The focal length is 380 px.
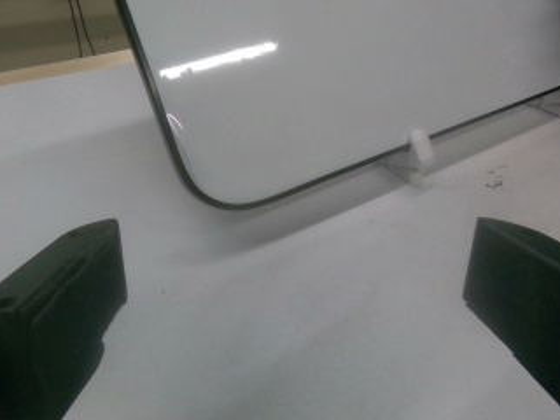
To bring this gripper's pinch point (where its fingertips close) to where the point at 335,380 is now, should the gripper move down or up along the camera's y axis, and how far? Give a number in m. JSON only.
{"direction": "down", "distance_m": 0.065}

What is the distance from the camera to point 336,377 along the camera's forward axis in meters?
0.163

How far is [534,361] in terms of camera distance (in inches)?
3.05

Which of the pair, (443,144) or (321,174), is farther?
(443,144)

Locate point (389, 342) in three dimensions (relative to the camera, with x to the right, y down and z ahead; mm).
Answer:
(49, 60, 175)

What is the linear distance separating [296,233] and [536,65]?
225mm

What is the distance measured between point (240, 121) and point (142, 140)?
126mm

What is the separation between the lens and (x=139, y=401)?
5.95 inches

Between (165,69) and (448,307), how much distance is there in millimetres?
176

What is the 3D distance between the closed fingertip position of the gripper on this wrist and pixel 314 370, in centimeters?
8.0

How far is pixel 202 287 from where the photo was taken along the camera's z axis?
0.627ft

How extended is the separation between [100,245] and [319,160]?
0.144m

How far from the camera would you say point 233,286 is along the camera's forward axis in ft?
0.634

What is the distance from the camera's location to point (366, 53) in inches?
8.76

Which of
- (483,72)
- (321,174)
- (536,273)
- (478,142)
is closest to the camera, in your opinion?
(536,273)

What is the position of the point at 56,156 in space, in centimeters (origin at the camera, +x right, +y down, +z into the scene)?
(-16.1, -3.8, 26.4)

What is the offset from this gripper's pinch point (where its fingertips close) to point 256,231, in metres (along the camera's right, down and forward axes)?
(-0.017, 0.005, 0.105)

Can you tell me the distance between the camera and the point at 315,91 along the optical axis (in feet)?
0.676

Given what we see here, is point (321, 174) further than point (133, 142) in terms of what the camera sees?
No

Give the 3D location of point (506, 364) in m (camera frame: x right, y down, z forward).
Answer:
(0.098, 0.067, 0.169)

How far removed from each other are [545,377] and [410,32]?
217 millimetres

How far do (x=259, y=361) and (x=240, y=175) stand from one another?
0.281 feet

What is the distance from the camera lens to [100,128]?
0.951 ft

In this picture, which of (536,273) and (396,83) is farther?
(396,83)

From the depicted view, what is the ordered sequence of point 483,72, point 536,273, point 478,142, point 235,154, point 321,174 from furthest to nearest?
1. point 478,142
2. point 483,72
3. point 321,174
4. point 235,154
5. point 536,273

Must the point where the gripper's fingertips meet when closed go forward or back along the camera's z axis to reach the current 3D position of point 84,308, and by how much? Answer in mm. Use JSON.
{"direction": "back", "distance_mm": 44}

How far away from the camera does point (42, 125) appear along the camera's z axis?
29.2 cm
